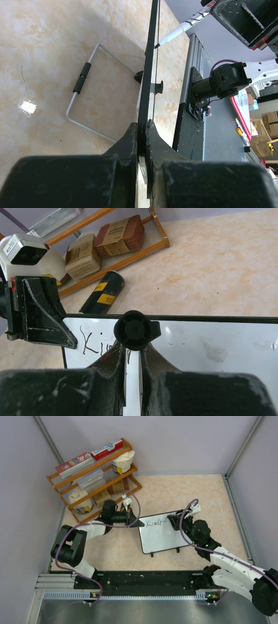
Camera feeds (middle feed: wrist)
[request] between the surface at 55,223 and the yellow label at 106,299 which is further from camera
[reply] The surface at 55,223.
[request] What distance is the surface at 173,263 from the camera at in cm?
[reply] Approximately 45.5 cm.
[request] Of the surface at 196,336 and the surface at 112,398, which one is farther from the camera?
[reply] The surface at 196,336.
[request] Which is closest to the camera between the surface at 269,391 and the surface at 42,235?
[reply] The surface at 269,391.
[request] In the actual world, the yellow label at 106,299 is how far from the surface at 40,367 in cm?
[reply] Approximately 25.7 cm.
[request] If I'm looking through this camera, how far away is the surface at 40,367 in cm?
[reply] Approximately 45.2 cm.
